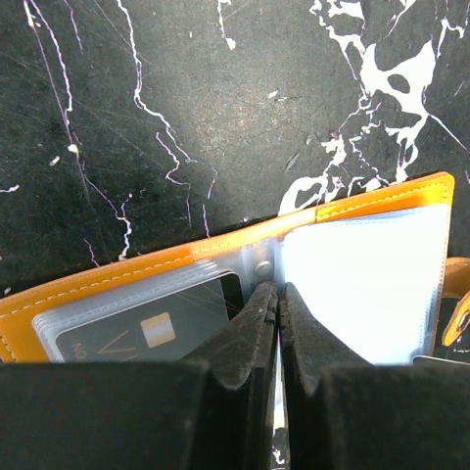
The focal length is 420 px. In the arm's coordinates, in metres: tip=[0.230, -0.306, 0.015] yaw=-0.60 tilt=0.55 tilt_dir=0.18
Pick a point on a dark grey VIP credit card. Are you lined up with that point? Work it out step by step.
Dark grey VIP credit card: pixel (154, 332)
Going straight down, the gripper lands at: (273, 284)
Offset right in the image ≈ -0.043 m
Offset up in the image ≈ -0.004 m
Image right, in the arm's axes = (cos(yaw), sin(yaw)) = (cos(-0.60), sin(-0.60)) = (0.825, -0.565)
Image up, in the arm's axes = (-sin(yaw), cos(yaw)) = (0.565, 0.825)
Move = offset right * image right + offset up * image up = -0.043 * (0.825, -0.565) + (-0.004) * (0.565, 0.825) = (-0.038, 0.021) m
New position = tip + move = (0.230, -0.306) + (-0.038, 0.021) = (0.192, -0.285) m
Distance to move = sqrt((-0.038)^2 + 0.021^2) = 0.043 m
Lined up (within 0.02 m)? 0.043 >= 0.02, so no
